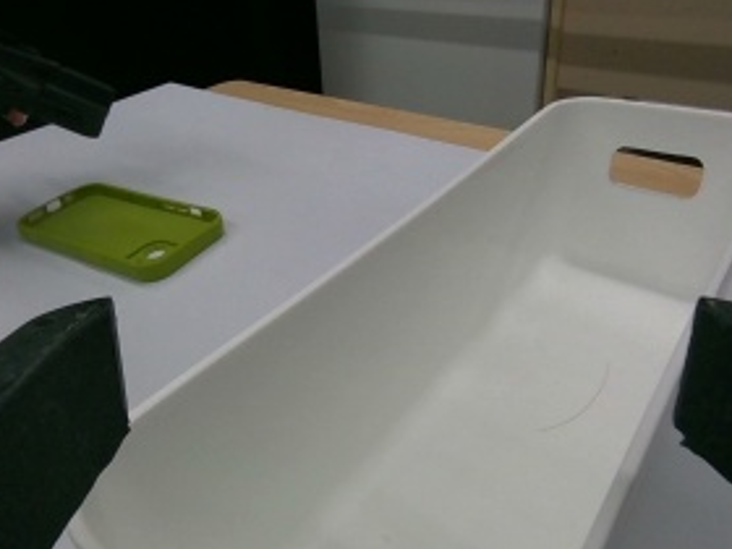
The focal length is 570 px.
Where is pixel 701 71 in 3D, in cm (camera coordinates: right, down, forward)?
(75.3, -45.5, 129.7)

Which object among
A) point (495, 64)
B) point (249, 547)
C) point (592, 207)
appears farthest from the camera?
point (495, 64)

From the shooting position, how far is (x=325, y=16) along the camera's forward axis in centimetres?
183.2

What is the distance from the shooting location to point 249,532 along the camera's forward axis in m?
0.179

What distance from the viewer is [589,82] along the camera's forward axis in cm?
147.3

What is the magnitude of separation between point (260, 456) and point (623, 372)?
170 mm

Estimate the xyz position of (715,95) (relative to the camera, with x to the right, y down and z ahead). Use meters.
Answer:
(0.787, -0.405, 1.306)

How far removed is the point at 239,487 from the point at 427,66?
168.2cm

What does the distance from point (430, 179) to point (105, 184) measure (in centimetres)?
25.8

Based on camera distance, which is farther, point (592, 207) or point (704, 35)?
point (704, 35)

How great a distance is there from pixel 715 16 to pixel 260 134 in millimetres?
1168

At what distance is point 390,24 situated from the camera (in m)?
1.697

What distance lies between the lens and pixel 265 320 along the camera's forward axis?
156 millimetres

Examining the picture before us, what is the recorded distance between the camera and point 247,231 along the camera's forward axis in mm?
390

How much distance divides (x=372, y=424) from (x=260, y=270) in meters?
0.156

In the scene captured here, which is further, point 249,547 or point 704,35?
point 704,35

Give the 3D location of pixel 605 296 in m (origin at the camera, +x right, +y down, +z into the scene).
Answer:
(0.125, 0.012, 0.300)

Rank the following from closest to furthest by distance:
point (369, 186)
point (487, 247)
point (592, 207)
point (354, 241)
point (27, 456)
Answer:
point (27, 456)
point (487, 247)
point (592, 207)
point (354, 241)
point (369, 186)

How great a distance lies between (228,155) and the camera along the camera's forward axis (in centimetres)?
51.1

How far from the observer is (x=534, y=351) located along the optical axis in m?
0.271

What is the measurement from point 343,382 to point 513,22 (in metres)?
1.500

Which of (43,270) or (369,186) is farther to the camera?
(369,186)

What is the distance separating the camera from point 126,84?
121.9 centimetres
